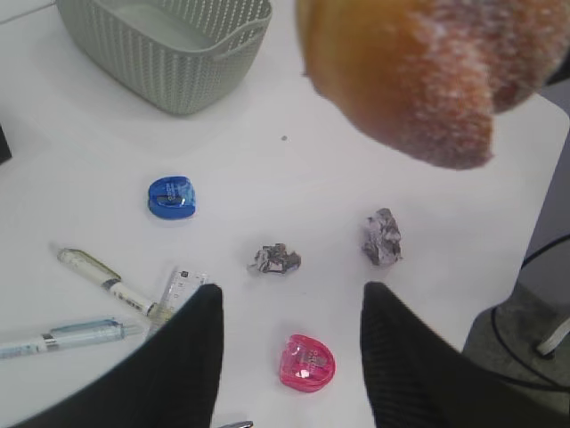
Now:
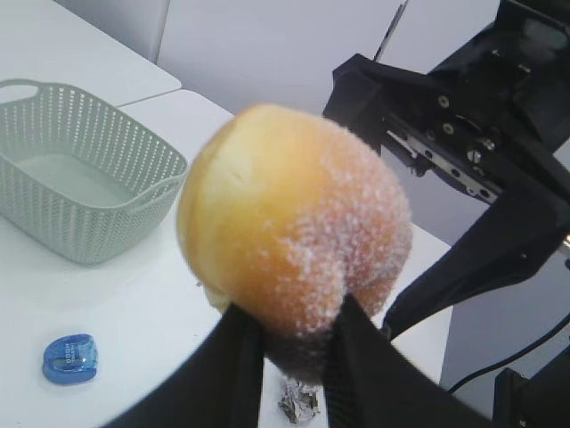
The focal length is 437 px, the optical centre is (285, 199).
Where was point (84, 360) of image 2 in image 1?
[183, 199]
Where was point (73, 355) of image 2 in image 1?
[173, 193]
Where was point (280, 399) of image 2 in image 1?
[363, 243]
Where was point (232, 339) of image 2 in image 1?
on the gripper
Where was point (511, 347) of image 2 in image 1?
out of view
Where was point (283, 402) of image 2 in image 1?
[366, 246]
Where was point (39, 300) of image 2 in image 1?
[139, 145]
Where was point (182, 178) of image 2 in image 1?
[266, 22]
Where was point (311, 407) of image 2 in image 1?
[393, 252]
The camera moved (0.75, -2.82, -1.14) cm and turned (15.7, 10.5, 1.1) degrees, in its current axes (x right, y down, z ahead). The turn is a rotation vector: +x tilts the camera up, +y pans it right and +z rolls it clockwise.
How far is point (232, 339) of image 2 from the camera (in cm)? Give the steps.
Same point in image 1: it moves with the camera, so can't triangulate
Depth ~ 8.8 cm
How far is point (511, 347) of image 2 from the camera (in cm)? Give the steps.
Same point in image 1: out of view, so can't triangulate
Depth ~ 88.1 cm
